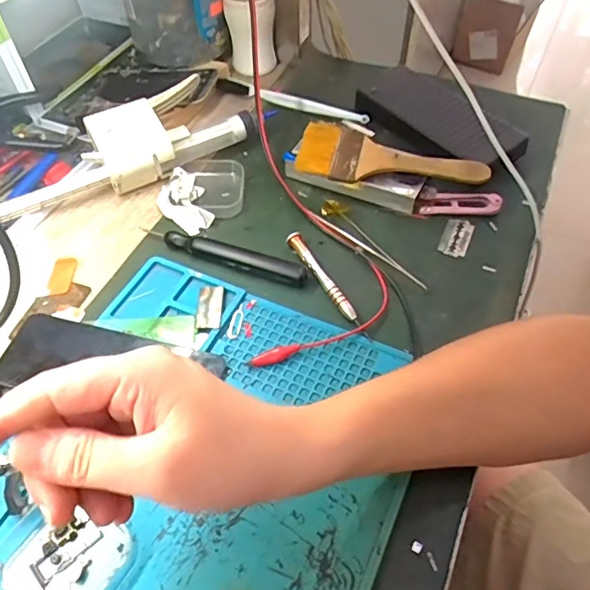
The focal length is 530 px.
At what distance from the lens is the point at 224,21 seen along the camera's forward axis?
1.885ft

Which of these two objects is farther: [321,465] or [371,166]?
[371,166]

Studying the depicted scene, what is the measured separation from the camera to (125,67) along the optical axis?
24.07 inches

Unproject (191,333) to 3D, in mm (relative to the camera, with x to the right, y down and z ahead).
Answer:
(-76, 28, 391)

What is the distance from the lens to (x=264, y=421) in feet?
0.776

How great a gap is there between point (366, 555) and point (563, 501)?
0.356 metres

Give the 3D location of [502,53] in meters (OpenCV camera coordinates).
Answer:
(0.904, -1.054, 2.297)

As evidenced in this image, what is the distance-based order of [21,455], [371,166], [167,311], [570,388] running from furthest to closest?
[371,166] → [167,311] → [570,388] → [21,455]

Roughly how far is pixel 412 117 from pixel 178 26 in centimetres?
27.5

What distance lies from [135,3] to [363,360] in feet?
1.449

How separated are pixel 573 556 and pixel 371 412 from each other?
38.6 cm

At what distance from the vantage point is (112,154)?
45.6cm

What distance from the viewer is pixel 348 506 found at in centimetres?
31.3

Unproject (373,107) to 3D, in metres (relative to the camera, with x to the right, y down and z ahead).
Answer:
(0.080, -0.191, 0.536)

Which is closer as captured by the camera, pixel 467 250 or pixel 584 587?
pixel 467 250

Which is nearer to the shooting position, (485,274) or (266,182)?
(485,274)

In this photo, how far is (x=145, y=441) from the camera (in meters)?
0.216

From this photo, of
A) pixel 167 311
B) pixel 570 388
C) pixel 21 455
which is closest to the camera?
pixel 21 455

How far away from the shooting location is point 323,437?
0.240m

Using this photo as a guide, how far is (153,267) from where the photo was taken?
0.429 m

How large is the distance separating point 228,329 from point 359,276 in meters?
0.116

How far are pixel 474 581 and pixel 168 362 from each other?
0.463 m

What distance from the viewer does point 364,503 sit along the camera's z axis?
0.313m
